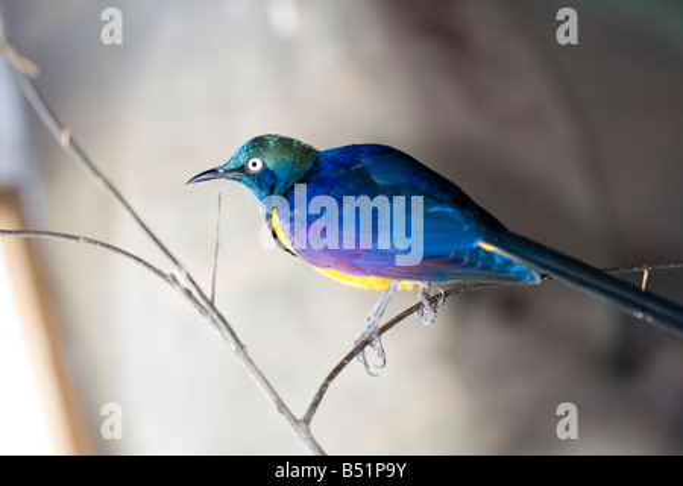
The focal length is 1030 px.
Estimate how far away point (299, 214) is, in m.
0.451
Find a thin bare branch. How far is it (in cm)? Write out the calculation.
Pixel: (216, 249)
Endpoints: (213, 302), (220, 192)
Size in the image = sqrt((220 - 213)^2 + (302 - 192)^2) = 110 px
Physical size: about 4.3 cm
Depth = focal length * physical size / size in the image = 1030 * 4.3 / 110 = 40.3 cm
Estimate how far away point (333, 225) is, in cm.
44.8
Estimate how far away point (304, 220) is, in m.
0.451
